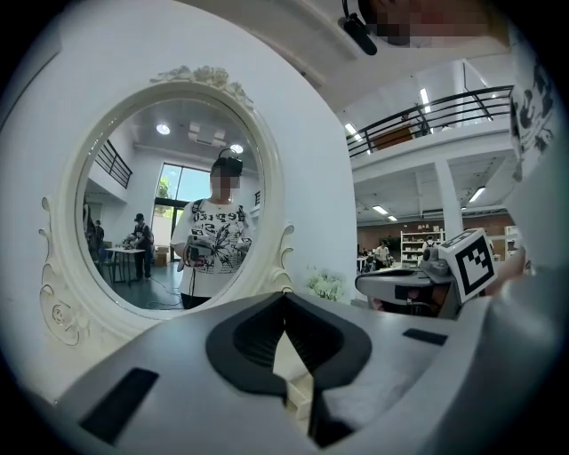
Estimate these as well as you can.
Operator: Depth to pixel [188, 135], please. [centimetres]
Robot: 23.0
Operator: I want to know how far pixel [387, 291] is from the camera. [centimetres]
Robot: 15.0
Operator: Pixel [175, 147] — depth? [centimetres]
Robot: 21.8
Operator: Which lies at a shorter distance from the camera: pixel [179, 188] or pixel [301, 145]?
Robot: pixel [179, 188]
Operator: How much distance separates the camera from pixel [263, 128]? [centimetres]
Robot: 31.8
Operator: distance pixel [301, 145] and pixel [387, 291]
[centimetres]
Robot: 53.0
Operator: Checking: how far is pixel [254, 232] from my camera right now? [centimetres]
Robot: 32.3
